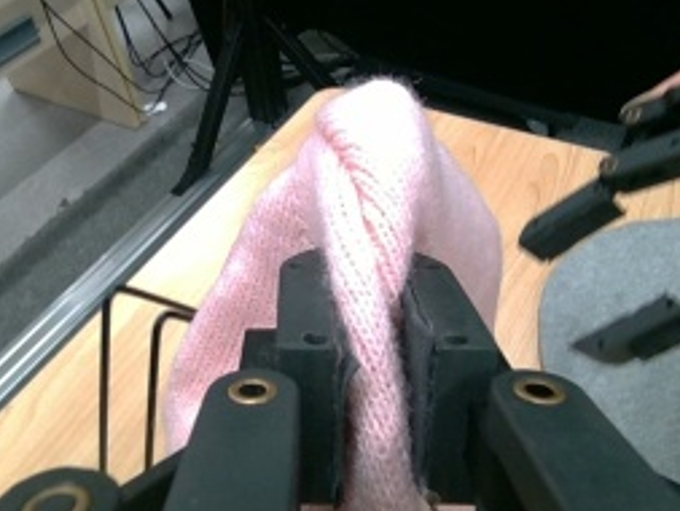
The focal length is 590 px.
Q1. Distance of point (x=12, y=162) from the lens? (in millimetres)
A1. 1540 mm.

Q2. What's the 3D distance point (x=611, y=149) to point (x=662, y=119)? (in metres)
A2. 1.304 m.

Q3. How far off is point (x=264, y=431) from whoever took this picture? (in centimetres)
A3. 6.3 cm.

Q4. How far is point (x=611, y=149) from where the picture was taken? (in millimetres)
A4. 1420 mm.

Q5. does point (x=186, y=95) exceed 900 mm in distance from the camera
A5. Yes.

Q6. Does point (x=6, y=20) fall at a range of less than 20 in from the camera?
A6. No.

